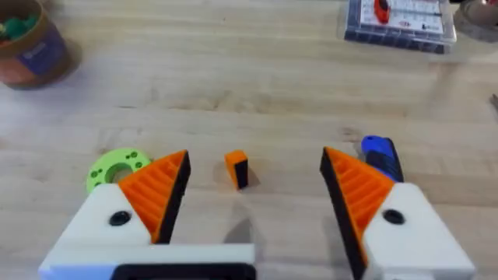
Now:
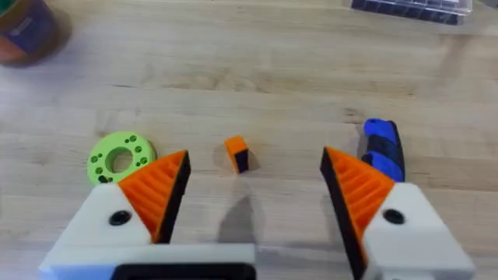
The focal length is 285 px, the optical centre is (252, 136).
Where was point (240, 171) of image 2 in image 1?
[240, 187]
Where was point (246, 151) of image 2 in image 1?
[246, 162]
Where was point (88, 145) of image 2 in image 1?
[88, 162]
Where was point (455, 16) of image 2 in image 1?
[442, 47]
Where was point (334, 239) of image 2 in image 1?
[335, 256]
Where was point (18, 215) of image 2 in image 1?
[10, 231]
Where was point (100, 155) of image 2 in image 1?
[100, 170]
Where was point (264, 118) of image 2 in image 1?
[263, 137]
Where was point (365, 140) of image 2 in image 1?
[363, 158]
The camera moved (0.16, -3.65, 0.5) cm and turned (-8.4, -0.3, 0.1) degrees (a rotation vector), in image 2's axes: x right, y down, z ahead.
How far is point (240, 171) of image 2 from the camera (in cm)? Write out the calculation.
Match in image 1: (240, 187)
Lens distortion: small
Corrected for the turn = (240, 187) rotated by (8.4, 0.3, -0.1) degrees = (242, 145)
Disparity in y = 145 − 171 = -26 px
Pixels from centre = 145 − 136 = 9 px
Depth = (focal length × move down − pixels from centre × move ahead) ÷ disparity = (285 × (-3.65) − 9 × 0.5) ÷ (-26) = (-1040.25 − 4.5) ÷ (-26) = -1044.75 ÷ (-26) = 40.2 cm
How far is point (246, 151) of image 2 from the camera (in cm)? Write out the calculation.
Match in image 1: (246, 162)
Lens distortion: small
Corrected for the turn = (246, 162) rotated by (8.4, 0.3, -0.1) degrees = (248, 120)
Disparity in y = 120 − 151 = -31 px
Pixels from centre = 120 − 136 = -16 px
Depth = (focal length × move down − pixels from centre × move ahead) ÷ disparity = (285 × (-3.65) − (-16) × 0.5) ÷ (-31) = (-1040.25 − (-8)) ÷ (-31) = -1032.25 ÷ (-31) = 33.3 cm
